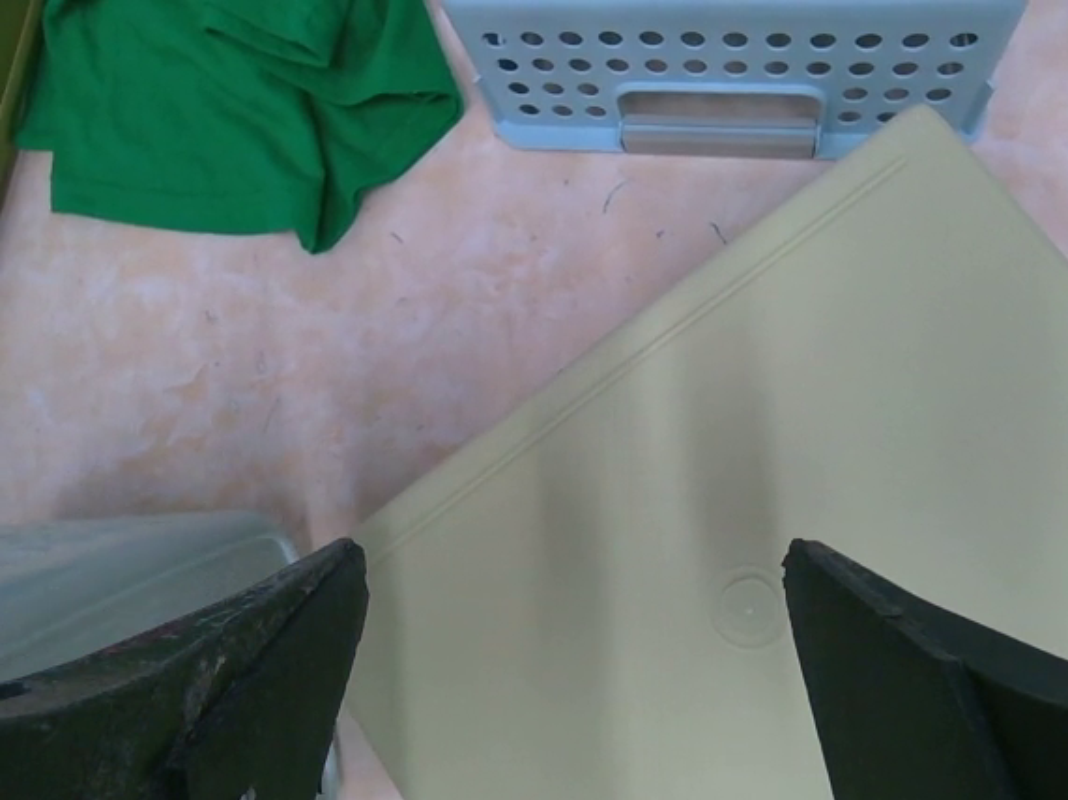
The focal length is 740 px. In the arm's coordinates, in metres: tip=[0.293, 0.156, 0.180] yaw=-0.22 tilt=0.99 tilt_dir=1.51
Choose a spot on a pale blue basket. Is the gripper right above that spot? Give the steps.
Pale blue basket: pixel (571, 70)
Going straight down, the gripper lands at: (644, 544)
Error right in the image ≈ -0.033 m
Error up in the image ≈ 0.178 m
Image right, in the arm's axes = (cos(yaw), sin(yaw)) = (cos(-0.22), sin(-0.22)) = (0.976, -0.218)
Image up, in the arm's axes = (-sin(yaw), cos(yaw)) = (0.218, 0.976)
Move = error right · image right + error up · image up = -0.033 · (0.976, -0.218) + 0.178 · (0.218, 0.976) = (0.007, 0.181) m
Target = tip + move = (0.293, 0.156) + (0.007, 0.181) = (0.300, 0.337) m
Distance to move = √(0.007² + 0.181²) = 0.181 m
Lined up (within 0.02 m)? 0.181 ≥ 0.02, so no
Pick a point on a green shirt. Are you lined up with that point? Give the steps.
Green shirt: pixel (217, 116)
Going straight down, the gripper lands at: (644, 544)
Error right in the image ≈ -0.216 m
Error up in the image ≈ 0.200 m
Image right, in the arm's axes = (cos(yaw), sin(yaw)) = (cos(-0.22), sin(-0.22)) = (0.976, -0.218)
Image up, in the arm's axes = (-sin(yaw), cos(yaw)) = (0.218, 0.976)
Move = error right · image right + error up · image up = -0.216 · (0.976, -0.218) + 0.200 · (0.218, 0.976) = (-0.167, 0.242) m
Target = tip + move = (0.293, 0.156) + (-0.167, 0.242) = (0.126, 0.398) m
Distance to move = √((-0.167)² + 0.242²) = 0.294 m
Lined up (within 0.02 m)? 0.294 ≥ 0.02, so no
